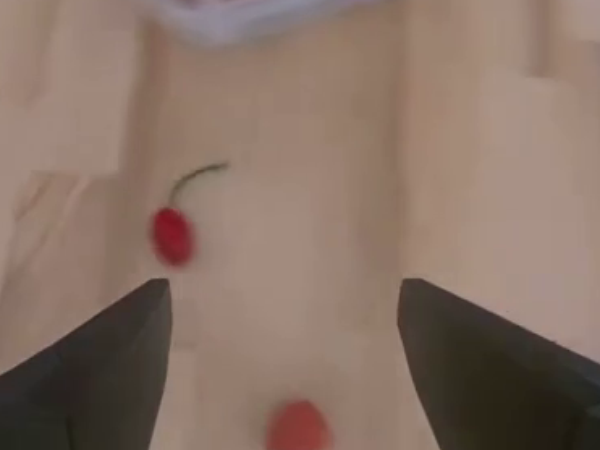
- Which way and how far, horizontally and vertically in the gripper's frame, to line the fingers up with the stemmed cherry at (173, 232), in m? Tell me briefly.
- Shift 0.041 m left and 0.035 m down.
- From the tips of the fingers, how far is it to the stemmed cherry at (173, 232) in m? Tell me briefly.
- That's about 0.128 m.
